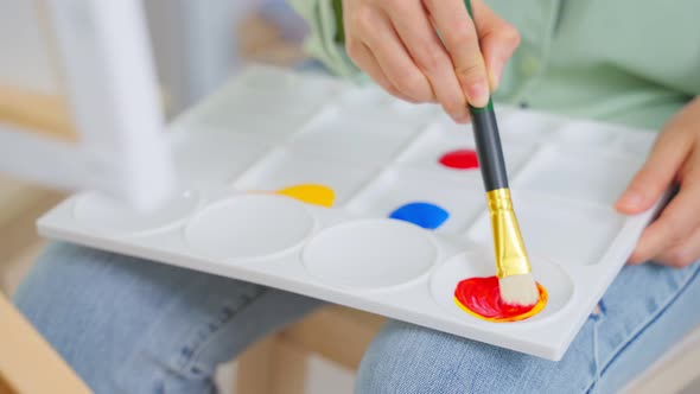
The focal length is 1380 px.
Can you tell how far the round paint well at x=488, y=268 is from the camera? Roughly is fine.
65 cm
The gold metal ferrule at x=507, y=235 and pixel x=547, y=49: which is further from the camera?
pixel x=547, y=49
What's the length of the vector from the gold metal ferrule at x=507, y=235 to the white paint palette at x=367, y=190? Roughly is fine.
12 cm
